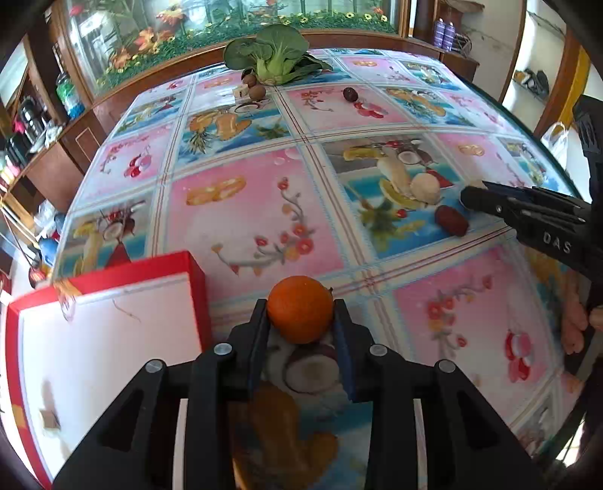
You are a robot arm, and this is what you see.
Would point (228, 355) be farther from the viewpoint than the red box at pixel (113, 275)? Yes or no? No
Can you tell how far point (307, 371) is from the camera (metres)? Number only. 0.113
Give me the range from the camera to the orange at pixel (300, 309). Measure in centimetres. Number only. 9.9
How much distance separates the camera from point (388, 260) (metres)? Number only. 0.143
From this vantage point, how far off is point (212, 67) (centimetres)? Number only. 37.3
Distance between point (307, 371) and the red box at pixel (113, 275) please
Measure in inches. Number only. 5.3
